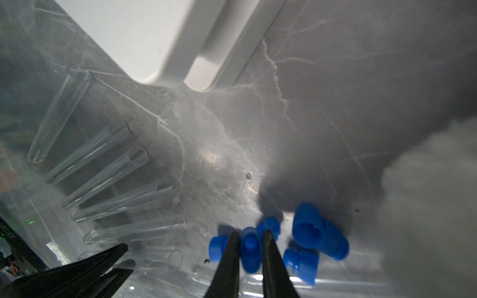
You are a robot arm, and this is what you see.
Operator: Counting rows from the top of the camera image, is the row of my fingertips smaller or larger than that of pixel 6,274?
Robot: The row number is smaller for the fingertips.
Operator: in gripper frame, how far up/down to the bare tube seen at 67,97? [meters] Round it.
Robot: The up/down move of the end effector in its own frame that lines it up with the bare tube seen at 67,97 is 0.06 meters up.
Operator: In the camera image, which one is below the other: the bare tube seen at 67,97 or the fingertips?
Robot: The fingertips appear below the bare tube seen at 67,97 in the camera image.
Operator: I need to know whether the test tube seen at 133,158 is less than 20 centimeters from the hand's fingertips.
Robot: yes
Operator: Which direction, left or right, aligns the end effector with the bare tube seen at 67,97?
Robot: Going by the photo, left.
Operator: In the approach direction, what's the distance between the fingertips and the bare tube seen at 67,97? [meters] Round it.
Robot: 0.09 meters along the approach axis.
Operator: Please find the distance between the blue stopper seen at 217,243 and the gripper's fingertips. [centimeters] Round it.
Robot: About 3 centimeters.
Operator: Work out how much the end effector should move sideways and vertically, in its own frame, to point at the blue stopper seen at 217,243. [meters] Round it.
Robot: It's 0.02 meters left and 0.02 meters down in the gripper's frame.
